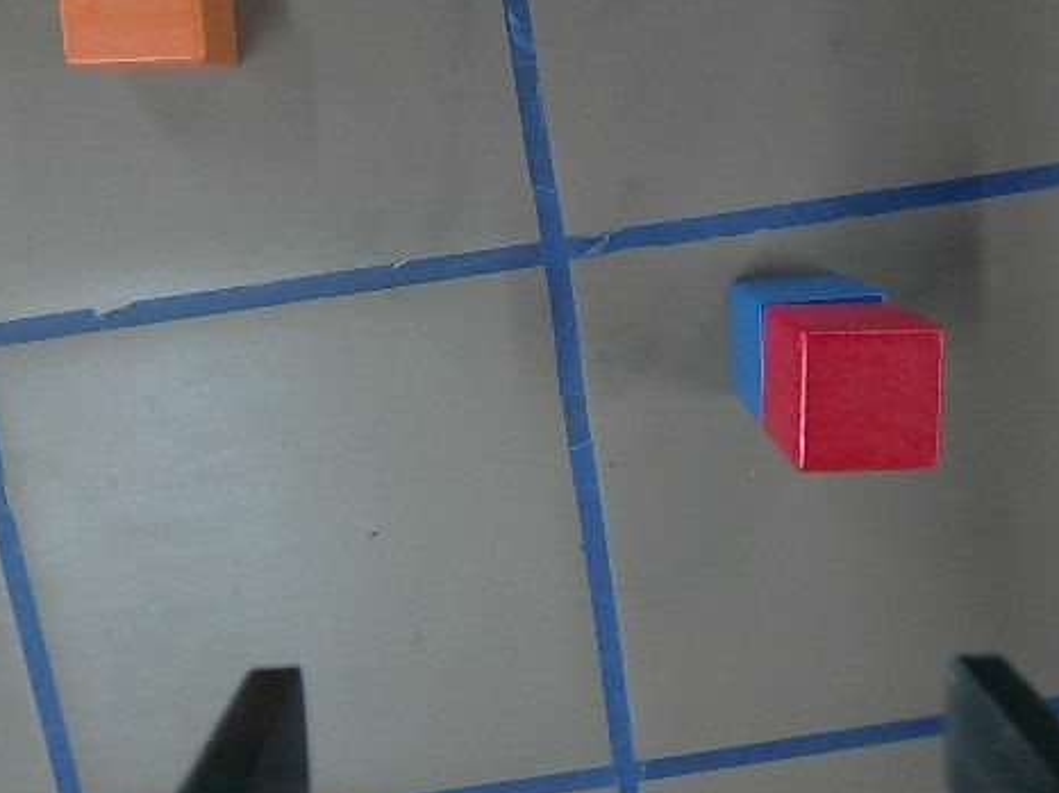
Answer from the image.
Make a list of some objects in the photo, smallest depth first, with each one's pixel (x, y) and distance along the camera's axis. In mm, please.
1. red cube: [848, 385], 347 mm
2. blue cube: [748, 301], 406 mm

